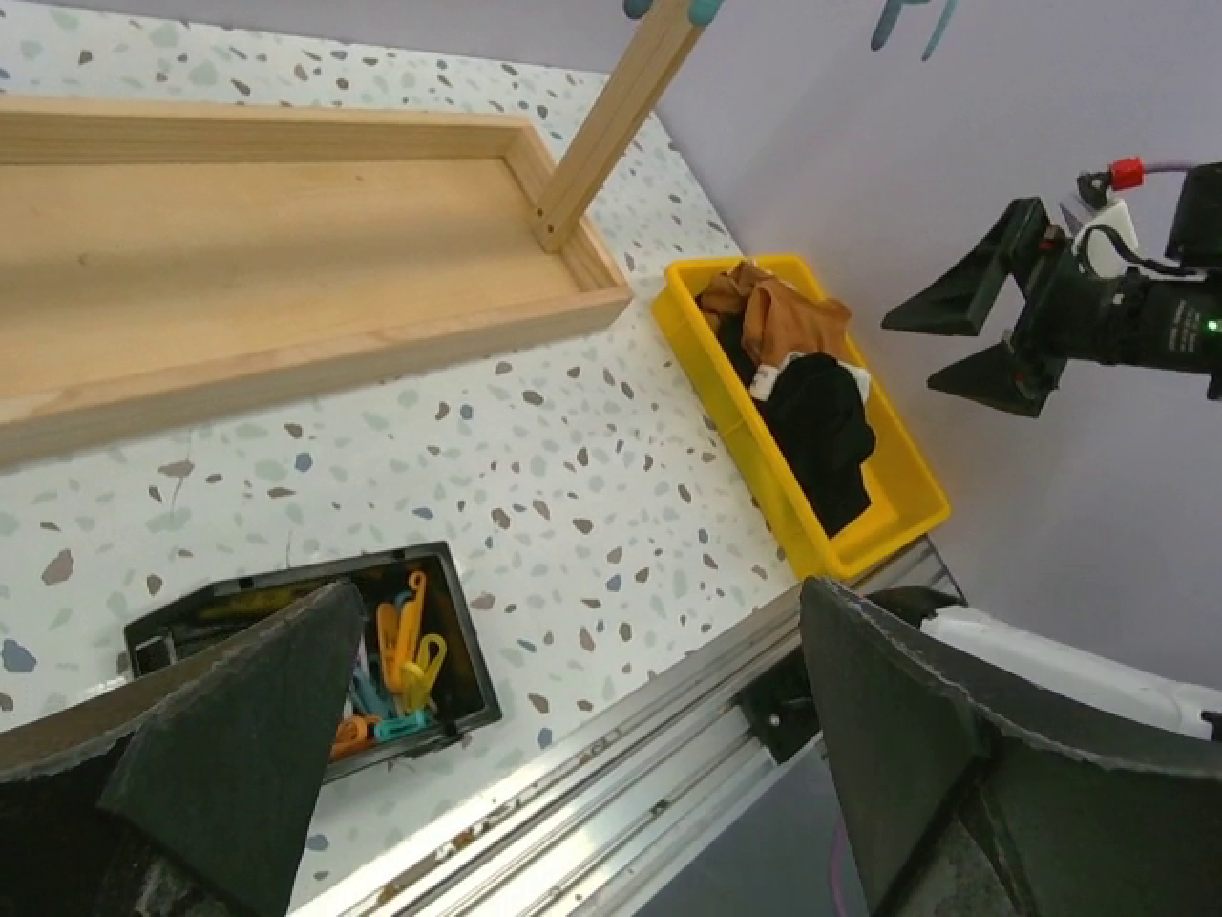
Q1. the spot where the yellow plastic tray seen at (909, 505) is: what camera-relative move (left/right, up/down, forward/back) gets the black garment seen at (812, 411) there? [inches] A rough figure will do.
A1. Right: 6 inches, then down: 4 inches, then forward: 5 inches.

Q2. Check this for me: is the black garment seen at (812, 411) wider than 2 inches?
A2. Yes.

